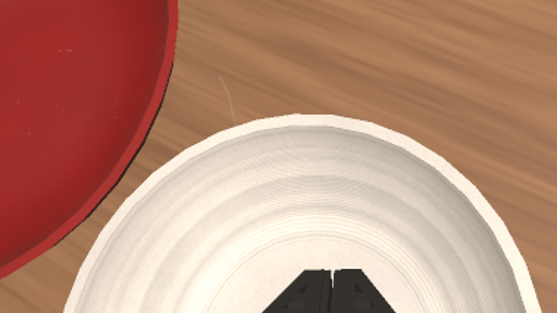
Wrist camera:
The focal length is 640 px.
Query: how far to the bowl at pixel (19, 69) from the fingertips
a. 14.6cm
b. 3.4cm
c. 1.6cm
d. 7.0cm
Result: a.
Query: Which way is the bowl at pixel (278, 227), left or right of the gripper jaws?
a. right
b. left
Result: b.
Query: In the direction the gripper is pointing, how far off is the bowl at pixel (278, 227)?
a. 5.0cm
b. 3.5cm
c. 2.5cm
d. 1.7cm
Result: b.
